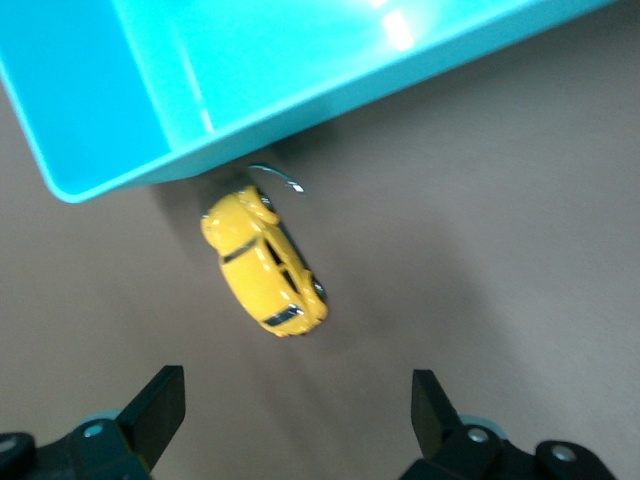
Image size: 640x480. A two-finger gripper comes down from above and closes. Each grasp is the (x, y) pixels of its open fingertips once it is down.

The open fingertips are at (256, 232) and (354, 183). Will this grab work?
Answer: No

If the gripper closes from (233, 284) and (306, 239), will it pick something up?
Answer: Yes

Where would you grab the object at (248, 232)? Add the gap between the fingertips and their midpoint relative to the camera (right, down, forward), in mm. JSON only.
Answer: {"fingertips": [[225, 284], [317, 241]], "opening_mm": 76, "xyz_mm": [-38, 14, 274]}

